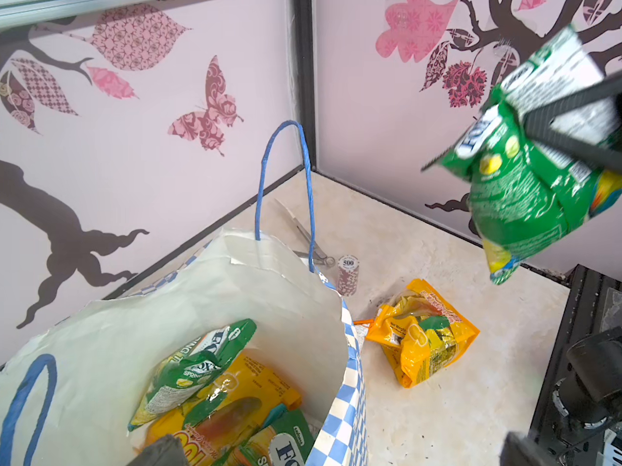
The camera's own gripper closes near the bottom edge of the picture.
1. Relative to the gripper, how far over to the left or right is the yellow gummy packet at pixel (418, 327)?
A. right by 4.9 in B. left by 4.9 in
A
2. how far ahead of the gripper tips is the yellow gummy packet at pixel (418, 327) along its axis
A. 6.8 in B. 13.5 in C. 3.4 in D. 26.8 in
B
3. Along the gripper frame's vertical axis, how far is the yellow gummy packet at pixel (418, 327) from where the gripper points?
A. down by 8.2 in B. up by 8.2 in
A
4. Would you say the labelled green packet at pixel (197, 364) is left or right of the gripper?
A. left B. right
A
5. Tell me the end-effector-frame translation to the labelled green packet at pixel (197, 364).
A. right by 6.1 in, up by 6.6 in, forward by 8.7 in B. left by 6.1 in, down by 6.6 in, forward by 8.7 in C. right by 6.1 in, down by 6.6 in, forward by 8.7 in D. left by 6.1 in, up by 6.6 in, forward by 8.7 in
B
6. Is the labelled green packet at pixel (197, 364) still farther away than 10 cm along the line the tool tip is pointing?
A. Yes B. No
A
